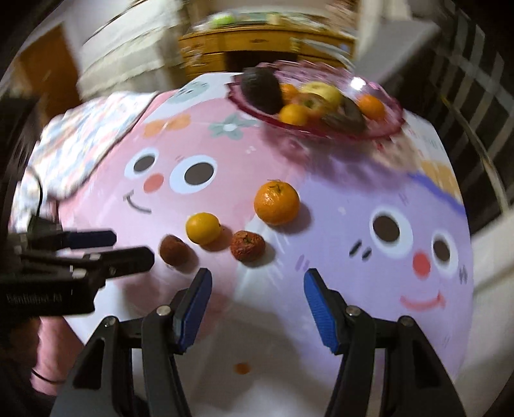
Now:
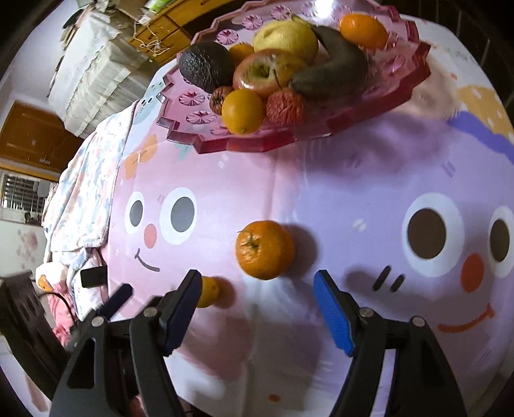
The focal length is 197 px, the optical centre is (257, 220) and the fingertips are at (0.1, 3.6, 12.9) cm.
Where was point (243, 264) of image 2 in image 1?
[260, 204]
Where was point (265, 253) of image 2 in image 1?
[285, 196]
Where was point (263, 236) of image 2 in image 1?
[285, 186]
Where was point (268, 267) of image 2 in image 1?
[285, 205]
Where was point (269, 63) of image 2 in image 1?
[315, 101]
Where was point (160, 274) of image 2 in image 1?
[150, 217]
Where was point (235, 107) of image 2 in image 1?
[293, 112]
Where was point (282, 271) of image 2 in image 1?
[289, 218]
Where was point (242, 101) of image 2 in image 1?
[298, 111]
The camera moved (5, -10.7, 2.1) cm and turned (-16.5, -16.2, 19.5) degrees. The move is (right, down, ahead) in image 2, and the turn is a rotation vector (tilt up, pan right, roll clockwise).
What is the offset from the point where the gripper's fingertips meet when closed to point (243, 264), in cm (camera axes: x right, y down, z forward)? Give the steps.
Match in image 1: (260, 204)
Lens distortion: small
Corrected for the turn = (260, 204) rotated by (16.5, 16.2, -19.5) degrees = (302, 132)
Parallax in y = 132 - 264 = -132 px
Pixels from centre = 132 - 220 = -88 px
Depth = (focal length * move down - pixels from centre * move ahead) / parallax = (197 * (-10.7) - (-88) * 2.1) / (-132) = (-2107.9 - (-184.8)) / (-132) = -1923.1 / (-132) = 14.6 cm
Right of the camera = (x - centre x) * depth / focal length = (243 - 257) * 14.6 / 197 = -1.0 cm
Down from the camera = (y - centre y) * depth / focal length = (264 - 220) * 14.6 / 197 = 3.3 cm
From the fingertips = (right, down, depth) - fingertips = (-1.0, 3.3, 14.6) - (0.1, 3.6, 12.9) = (-1.1, -0.3, 1.7) cm
Between the fingers? no
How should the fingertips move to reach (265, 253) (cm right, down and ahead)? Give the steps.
Match in image 1: (285, 196)
Lens distortion: small
Corrected for the turn = (285, 196) rotated by (16.5, 16.2, -19.5) degrees = (328, 110)
Parallax in y = 110 - 253 = -143 px
Pixels from centre = 110 - 220 = -110 px
Depth = (focal length * move down - pixels from centre * move ahead) / parallax = (197 * (-10.7) - (-110) * 2.1) / (-143) = (-2107.9 - (-231)) / (-143) = -1876.9 / (-143) = 13.1 cm
Right of the camera = (x - centre x) * depth / focal length = (265 - 257) * 13.1 / 197 = 0.5 cm
Down from the camera = (y - centre y) * depth / focal length = (253 - 220) * 13.1 / 197 = 2.2 cm
From the fingertips = (right, down, depth) - fingertips = (0.5, 2.2, 13.1) - (0.1, 3.6, 12.9) = (0.4, -1.4, 0.2) cm
Between the fingers? maybe
